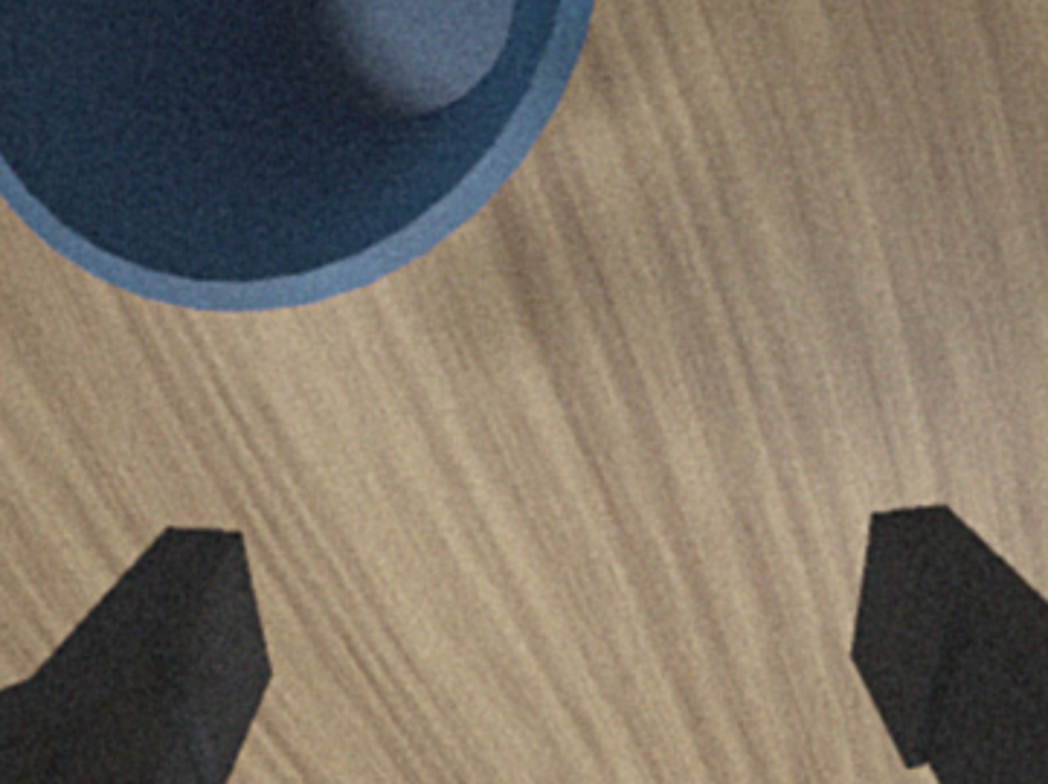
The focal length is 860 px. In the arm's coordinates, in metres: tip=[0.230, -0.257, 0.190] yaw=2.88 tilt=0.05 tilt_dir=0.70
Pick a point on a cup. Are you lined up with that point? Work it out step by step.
Cup: at (262, 36)
Spot straight below the gripper: (563, 345)
Gap right in the picture ~ -0.052 m
Gap up in the picture ~ 0.065 m
Picture right, in the arm's axes = (cos(yaw), sin(yaw)) = (cos(2.88), sin(2.88)) = (-0.966, 0.259)
Picture up, in the arm's axes = (-sin(yaw), cos(yaw)) = (-0.259, -0.966)
Move = gap right * picture right + gap up * picture up = -0.052 * (-0.966, 0.259) + 0.065 * (-0.259, -0.966) = (0.033, -0.076) m
Target = tip + move = (0.230, -0.257) + (0.033, -0.076) = (0.263, -0.333) m
Length of the move = sqrt(0.033**2 + (-0.076)**2) = 0.083 m
Lined up (within 0.02 m)? 0.083 >= 0.02, so no
